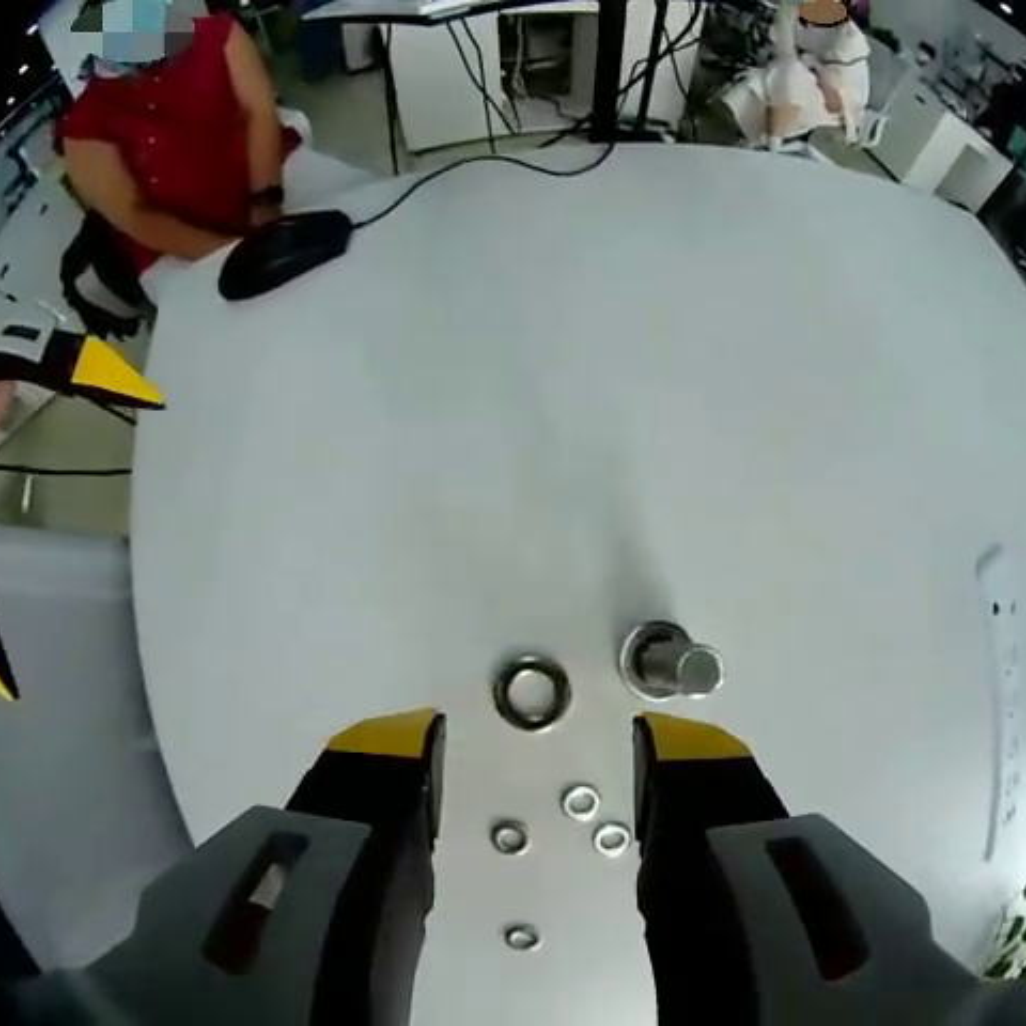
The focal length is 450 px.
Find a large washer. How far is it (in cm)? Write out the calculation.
Position in the image: (535, 689)
Endpoints: (494, 692), (569, 692)
Size in pixels = 569 - 494 = 75 px
Physical size ≈ 3.5 cm
Depth = focal length * physical size / size in pixels = 450 * 3.5 / 75 = 21.0 cm
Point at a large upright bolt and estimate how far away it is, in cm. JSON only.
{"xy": [672, 661], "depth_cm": 14.7}
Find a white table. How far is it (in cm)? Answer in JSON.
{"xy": [714, 364], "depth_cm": 23.8}
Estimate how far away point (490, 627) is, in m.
0.209
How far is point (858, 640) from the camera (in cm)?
19.7
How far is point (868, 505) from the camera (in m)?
0.215
